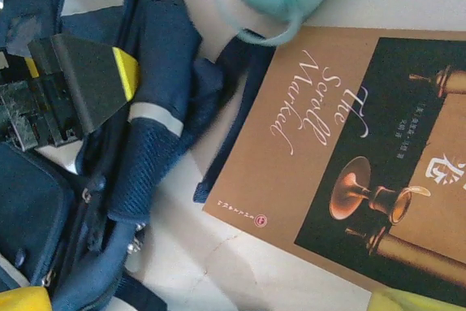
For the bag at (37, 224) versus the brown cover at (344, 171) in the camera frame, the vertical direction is down.
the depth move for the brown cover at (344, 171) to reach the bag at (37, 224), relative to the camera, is farther
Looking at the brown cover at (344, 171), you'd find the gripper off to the left in this shot.
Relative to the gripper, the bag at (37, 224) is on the left.
